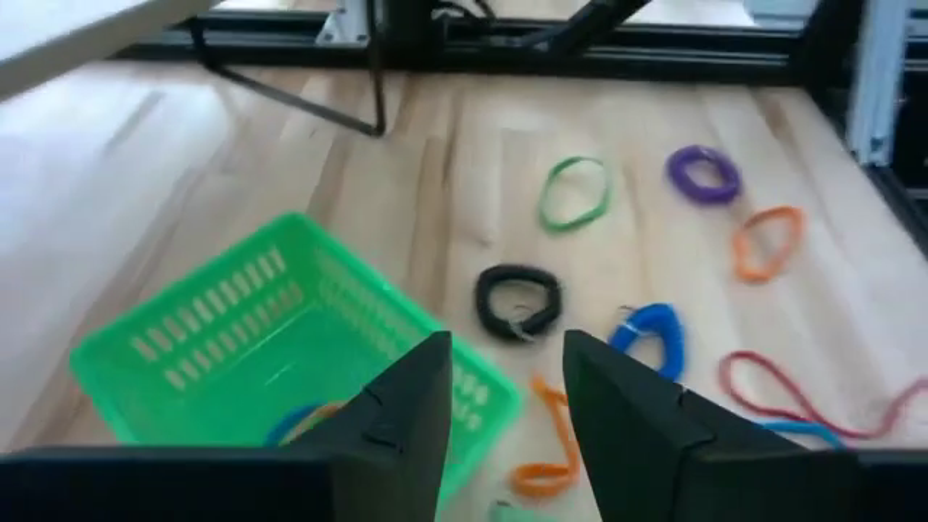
Panning which way, left or right, would be a mistake if you want the red strip at column 809, row 415 centred in the shot?
Answer: left
After the wrist spins the camera 180 degrees about its viewing axis, where does the green basket at column 266, row 338 appear, left or right?
Answer: right
